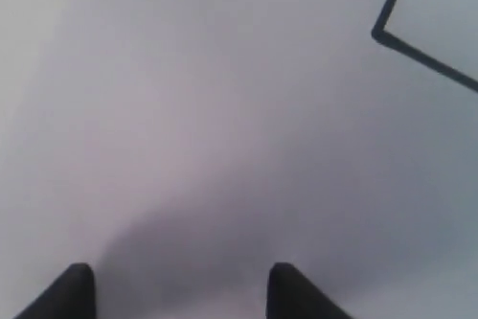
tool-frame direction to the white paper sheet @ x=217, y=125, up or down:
up
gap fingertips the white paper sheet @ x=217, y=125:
5 cm
